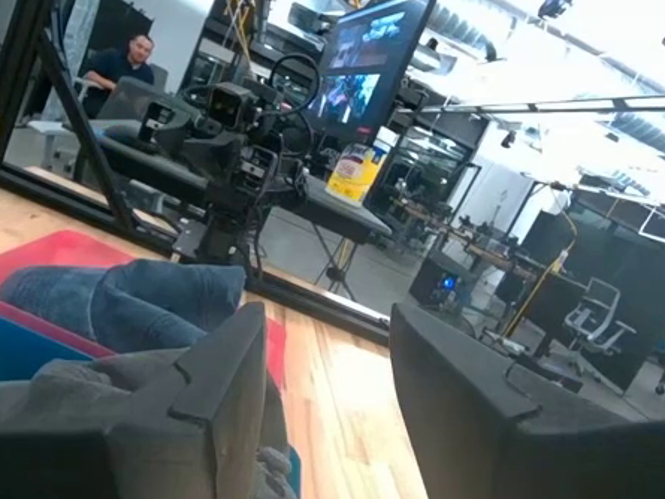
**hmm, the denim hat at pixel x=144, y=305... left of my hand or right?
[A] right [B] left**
[B] left

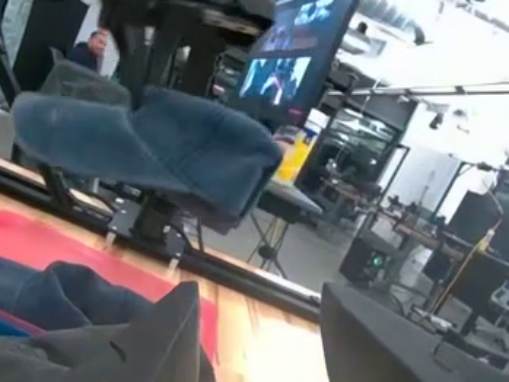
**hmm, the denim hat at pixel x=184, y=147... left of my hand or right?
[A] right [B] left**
[B] left

